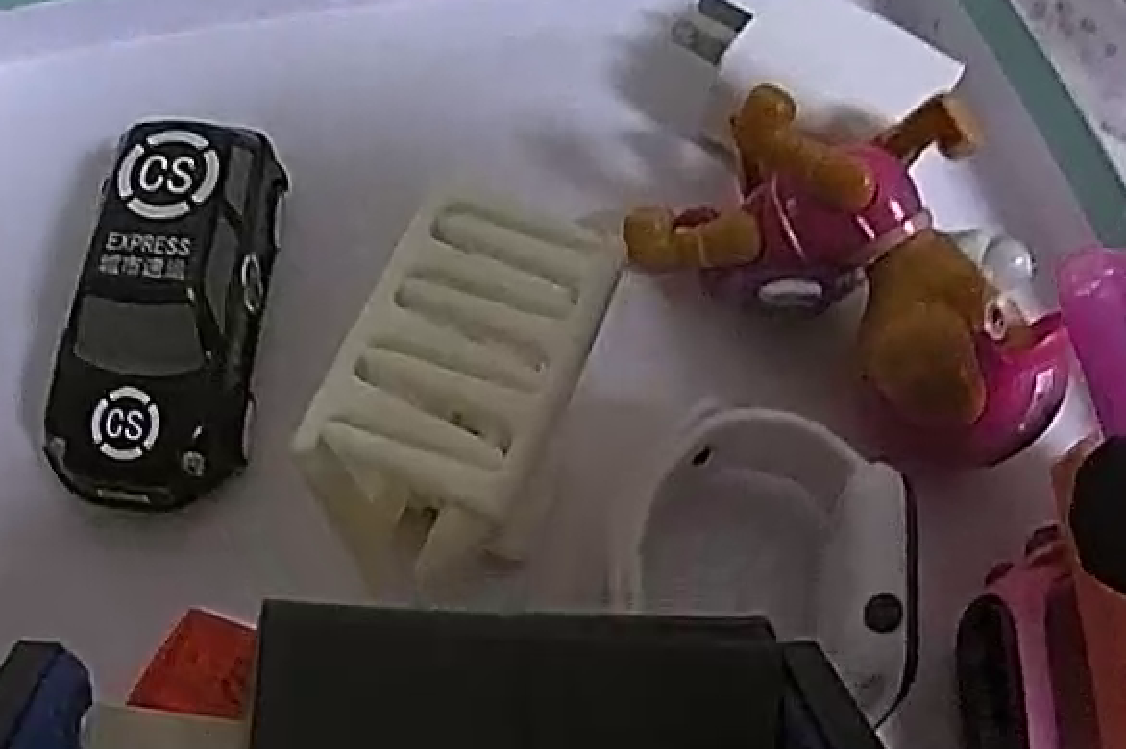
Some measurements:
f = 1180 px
Moving the tray at x=406, y=47 toward the black toy car: is that a move to the left or to the right in this view?
a. left b. right
-> a
Is the black toy car narrow enough for a 7 cm grip?
a. No b. Yes
-> b
Which direction on screen, down or up, brings the tray at x=406, y=47 to the black toy car?
a. up b. down
-> b
